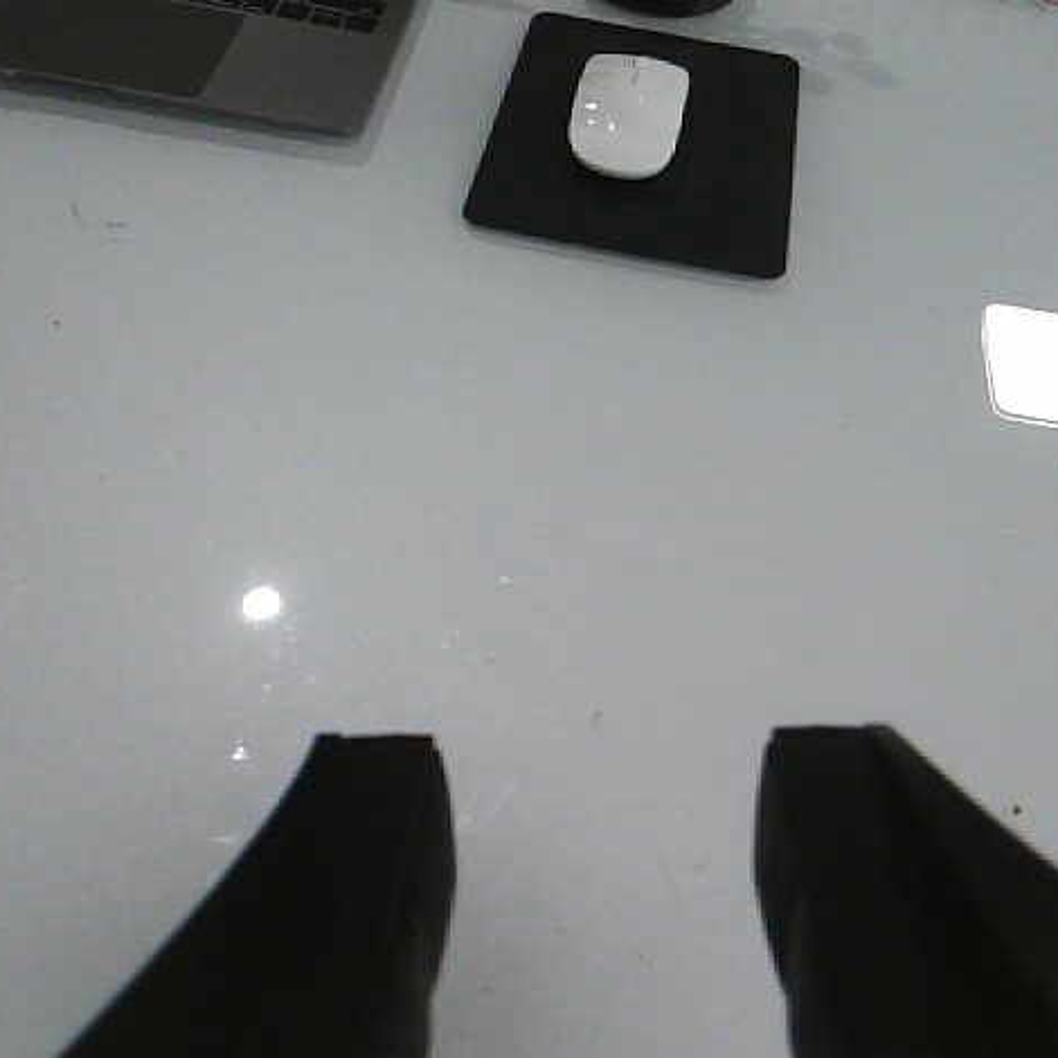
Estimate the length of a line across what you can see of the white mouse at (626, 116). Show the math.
Actual size ≈ 5.7 cm
Endpoints: (575, 106), (681, 127)
Size in the image = √((681 - 575)² + (127 - 106)²) = 108 px
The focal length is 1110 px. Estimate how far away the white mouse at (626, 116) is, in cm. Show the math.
Distance from the camera = focal length · actual size / size in the image = 1110 · 5.7 / 108 = 58.6 cm
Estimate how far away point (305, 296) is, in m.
0.509
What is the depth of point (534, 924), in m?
0.351
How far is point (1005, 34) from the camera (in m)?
0.720
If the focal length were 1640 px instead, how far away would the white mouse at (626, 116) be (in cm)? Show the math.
Distance from the camera = focal length · actual size / size in the image = 1640 · 5.7 / 108 = 86.6 cm
